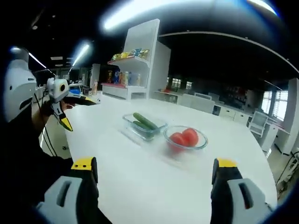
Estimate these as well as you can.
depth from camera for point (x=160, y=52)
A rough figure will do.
About 3084 mm.
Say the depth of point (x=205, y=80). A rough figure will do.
About 3211 mm.
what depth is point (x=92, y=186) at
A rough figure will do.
About 48 mm.
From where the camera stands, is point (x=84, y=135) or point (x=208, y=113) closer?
Point (x=84, y=135).
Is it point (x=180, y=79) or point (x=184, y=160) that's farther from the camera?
Point (x=180, y=79).
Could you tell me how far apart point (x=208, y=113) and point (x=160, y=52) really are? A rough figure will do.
About 3005 mm.
